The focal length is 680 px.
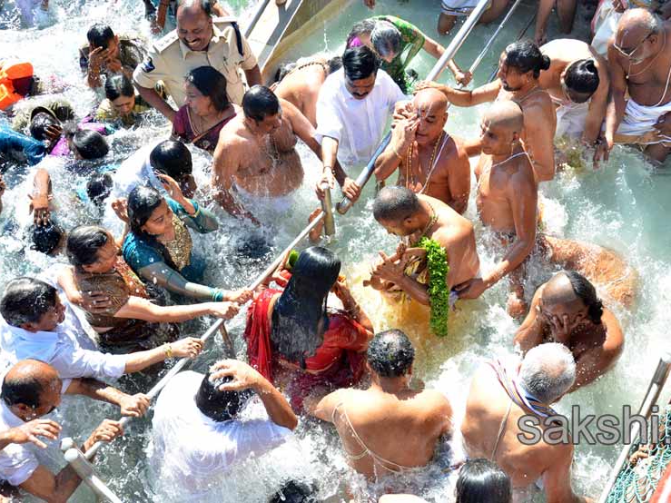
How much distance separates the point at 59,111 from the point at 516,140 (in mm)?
4347

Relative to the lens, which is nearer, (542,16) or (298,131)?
(298,131)

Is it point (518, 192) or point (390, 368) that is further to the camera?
point (518, 192)

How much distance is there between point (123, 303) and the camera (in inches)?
163

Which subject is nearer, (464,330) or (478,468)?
(478,468)

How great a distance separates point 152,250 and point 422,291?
1721 millimetres

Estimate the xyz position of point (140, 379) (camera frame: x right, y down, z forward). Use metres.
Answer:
(-1.33, 0.87, 4.68)

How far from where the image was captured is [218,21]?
5.98 meters

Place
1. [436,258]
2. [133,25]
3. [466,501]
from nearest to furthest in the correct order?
[466,501] → [436,258] → [133,25]

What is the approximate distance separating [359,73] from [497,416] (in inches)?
111

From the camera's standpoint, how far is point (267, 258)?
5.48 meters

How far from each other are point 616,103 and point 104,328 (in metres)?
4.43

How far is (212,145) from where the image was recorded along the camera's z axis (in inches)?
217

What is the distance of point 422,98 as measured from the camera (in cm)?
456

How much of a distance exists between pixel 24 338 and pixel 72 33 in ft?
20.6

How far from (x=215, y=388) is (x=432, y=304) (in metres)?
1.59

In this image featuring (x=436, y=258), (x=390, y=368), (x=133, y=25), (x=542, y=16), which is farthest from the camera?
(x=133, y=25)

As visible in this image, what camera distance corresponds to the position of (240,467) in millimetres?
3649

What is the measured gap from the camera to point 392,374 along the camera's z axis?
3419 mm

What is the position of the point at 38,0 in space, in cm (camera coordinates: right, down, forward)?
(-386, -327, 900)

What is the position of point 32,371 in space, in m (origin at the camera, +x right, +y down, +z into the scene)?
(-1.46, 0.58, 3.34)

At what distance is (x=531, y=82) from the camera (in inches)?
195

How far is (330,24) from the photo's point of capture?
7993 millimetres
